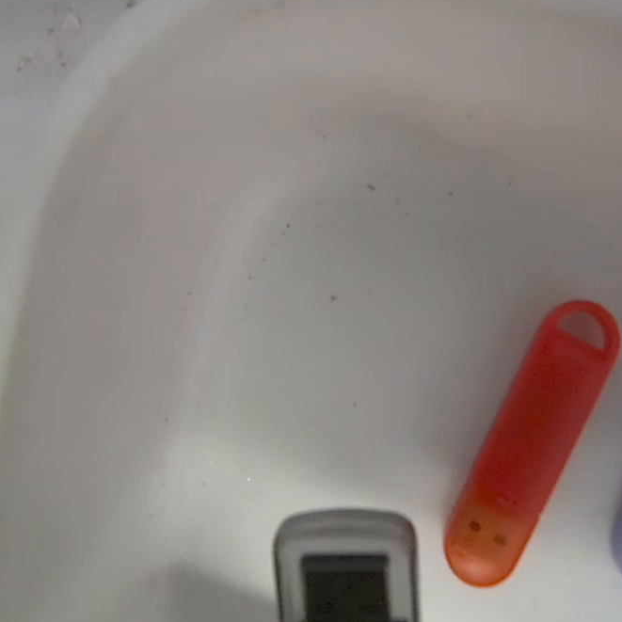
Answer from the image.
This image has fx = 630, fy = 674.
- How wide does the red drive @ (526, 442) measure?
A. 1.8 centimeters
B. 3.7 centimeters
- A
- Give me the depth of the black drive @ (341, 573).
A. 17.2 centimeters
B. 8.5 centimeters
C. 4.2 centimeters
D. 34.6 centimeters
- B
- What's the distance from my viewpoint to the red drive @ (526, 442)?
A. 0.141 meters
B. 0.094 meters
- A
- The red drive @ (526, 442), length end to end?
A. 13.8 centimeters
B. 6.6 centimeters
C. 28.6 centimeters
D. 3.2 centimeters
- B
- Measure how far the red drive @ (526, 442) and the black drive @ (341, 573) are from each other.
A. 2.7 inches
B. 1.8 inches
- A
